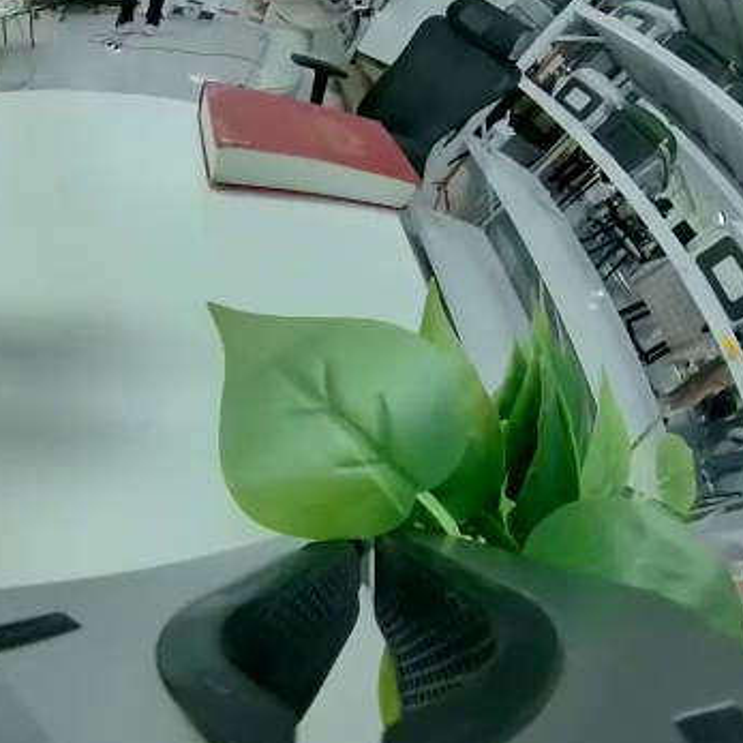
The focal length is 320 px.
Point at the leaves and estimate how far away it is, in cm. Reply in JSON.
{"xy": [362, 429], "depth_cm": 9.2}
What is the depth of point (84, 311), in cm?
19.4
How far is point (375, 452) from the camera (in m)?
0.092
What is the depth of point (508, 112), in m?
1.156
